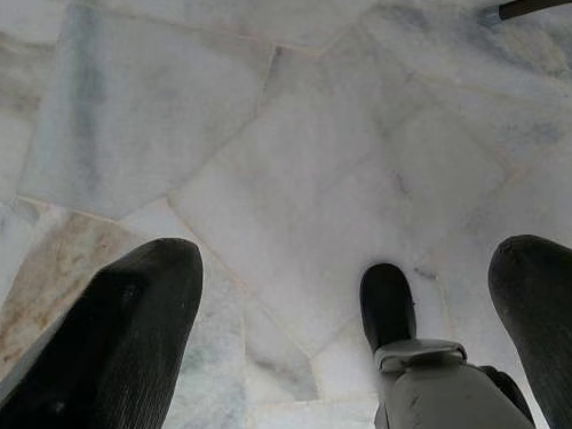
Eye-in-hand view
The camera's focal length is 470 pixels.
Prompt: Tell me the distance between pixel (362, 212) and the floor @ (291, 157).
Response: roughly 13 centimetres

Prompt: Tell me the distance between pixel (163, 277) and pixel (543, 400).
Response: roughly 7 centimetres

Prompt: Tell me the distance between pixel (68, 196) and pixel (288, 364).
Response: roughly 42 centimetres

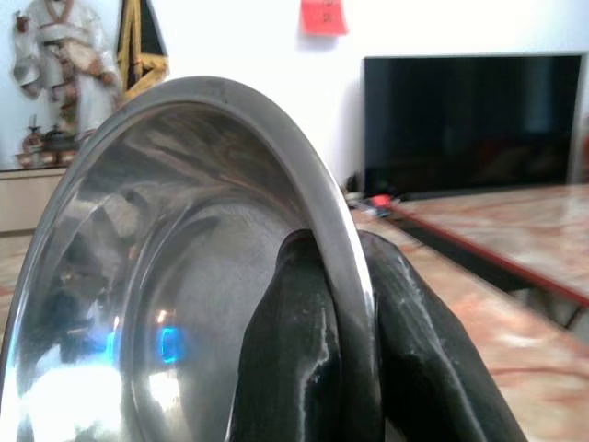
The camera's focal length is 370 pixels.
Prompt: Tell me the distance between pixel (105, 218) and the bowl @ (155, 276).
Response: roughly 3 centimetres

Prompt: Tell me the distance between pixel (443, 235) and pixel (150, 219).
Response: roughly 80 centimetres

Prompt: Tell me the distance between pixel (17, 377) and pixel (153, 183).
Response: roughly 9 centimetres

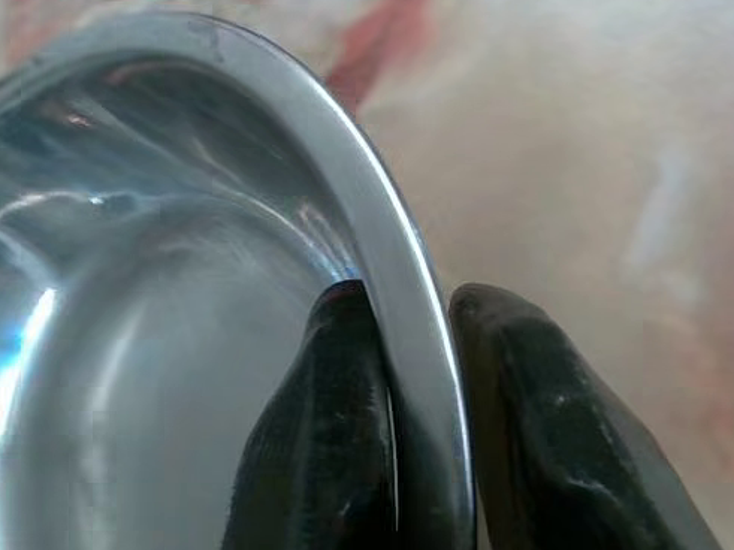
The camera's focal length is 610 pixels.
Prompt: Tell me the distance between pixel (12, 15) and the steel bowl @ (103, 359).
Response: roughly 21 centimetres

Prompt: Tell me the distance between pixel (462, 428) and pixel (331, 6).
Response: roughly 14 centimetres

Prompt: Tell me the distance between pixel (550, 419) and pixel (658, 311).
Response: roughly 5 centimetres

